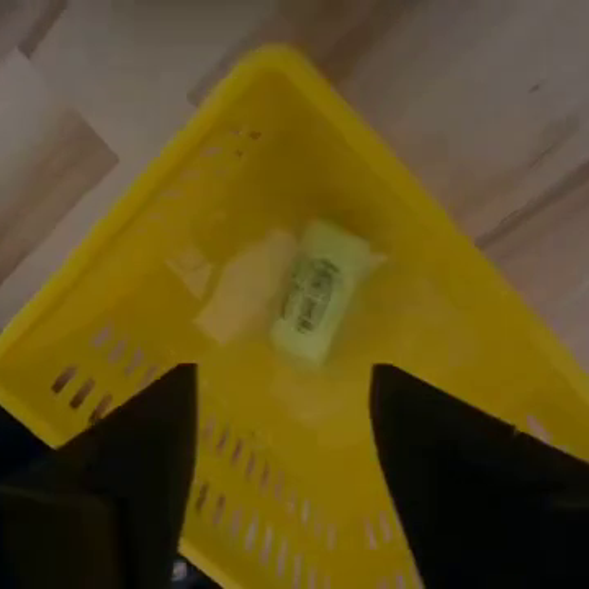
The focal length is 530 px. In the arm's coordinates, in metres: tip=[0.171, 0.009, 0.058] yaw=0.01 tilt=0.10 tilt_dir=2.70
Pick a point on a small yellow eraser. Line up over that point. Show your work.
Small yellow eraser: pixel (319, 295)
Going straight down, the gripper lands at: (292, 291)
Error right in the picture ≈ 0.009 m
Error up in the picture ≈ -0.001 m
Picture right, in the arm's axes = (cos(yaw), sin(yaw)) = (cos(0.01), sin(0.01)) = (1.000, 0.010)
Picture up, in the arm's axes = (-sin(yaw), cos(yaw)) = (-0.010, 1.000)
Move = error right * picture right + error up * picture up = 0.009 * (1.000, 0.010) + (-0.001) * (-0.010, 1.000) = (0.009, -0.001) m
Target = tip + move = (0.171, 0.009) + (0.009, -0.001) = (0.180, 0.008) m
Distance to move = sqrt(0.009^2 + (-0.001)^2) = 0.009 m
Lined up to begin with (within 0.02 m)? 0.009 < 0.02, so yes
